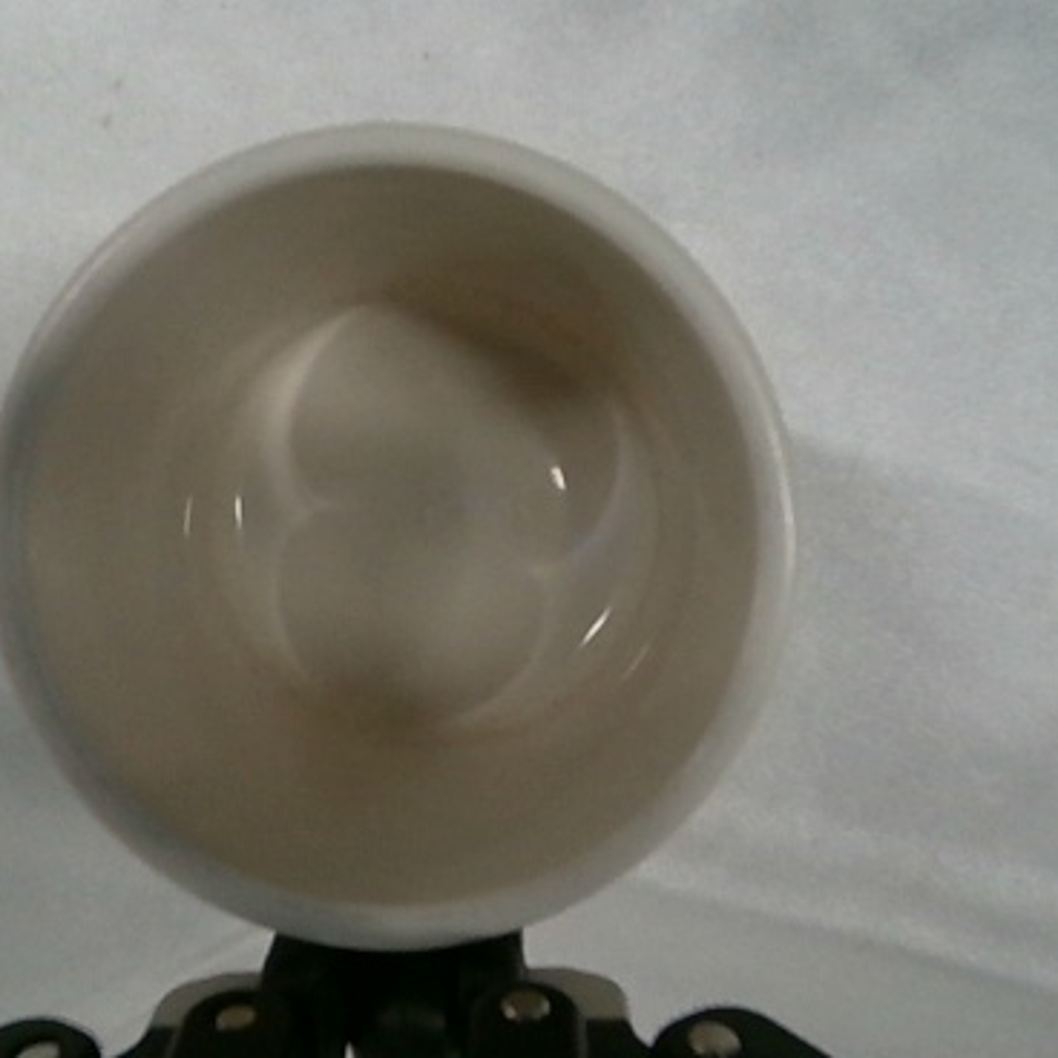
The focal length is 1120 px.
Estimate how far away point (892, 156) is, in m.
0.238
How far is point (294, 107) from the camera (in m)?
0.246
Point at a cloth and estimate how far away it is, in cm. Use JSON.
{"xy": [1007, 113], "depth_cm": 23.6}
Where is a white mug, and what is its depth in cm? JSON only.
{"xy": [395, 521], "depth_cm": 21.3}
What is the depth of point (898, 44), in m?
0.237
